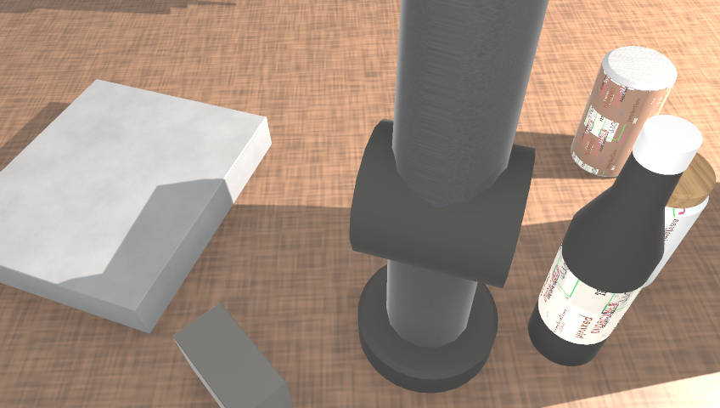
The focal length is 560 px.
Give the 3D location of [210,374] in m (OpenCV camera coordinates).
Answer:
(-0.108, 0.123, 0.403)

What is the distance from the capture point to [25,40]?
30.93 inches

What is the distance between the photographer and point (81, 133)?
59.5 centimetres

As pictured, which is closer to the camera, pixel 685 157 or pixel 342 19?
pixel 685 157

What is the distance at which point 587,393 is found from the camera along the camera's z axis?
0.444 meters

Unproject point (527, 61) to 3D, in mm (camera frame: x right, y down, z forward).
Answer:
(78, -66, 260)

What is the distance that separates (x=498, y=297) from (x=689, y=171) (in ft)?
0.602

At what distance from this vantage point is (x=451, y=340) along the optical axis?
435mm

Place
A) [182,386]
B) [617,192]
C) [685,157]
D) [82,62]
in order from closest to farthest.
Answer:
[685,157] → [617,192] → [182,386] → [82,62]

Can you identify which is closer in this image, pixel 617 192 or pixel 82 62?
pixel 617 192

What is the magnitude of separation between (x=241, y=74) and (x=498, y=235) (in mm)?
511

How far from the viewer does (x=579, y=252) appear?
36.6cm

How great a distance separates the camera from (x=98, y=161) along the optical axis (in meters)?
0.567

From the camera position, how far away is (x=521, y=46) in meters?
0.247

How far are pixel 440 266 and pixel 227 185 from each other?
0.966 feet

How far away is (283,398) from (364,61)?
18.33 inches

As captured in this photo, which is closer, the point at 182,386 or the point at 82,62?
the point at 182,386

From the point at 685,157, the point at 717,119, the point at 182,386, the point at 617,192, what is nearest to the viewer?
the point at 685,157

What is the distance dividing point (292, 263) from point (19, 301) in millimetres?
251

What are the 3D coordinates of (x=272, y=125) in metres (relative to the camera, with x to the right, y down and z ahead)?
(-0.104, -0.093, 0.658)

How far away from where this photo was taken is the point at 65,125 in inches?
23.81

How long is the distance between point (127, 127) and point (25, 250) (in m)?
0.167

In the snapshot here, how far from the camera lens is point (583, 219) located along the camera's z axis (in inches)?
14.37
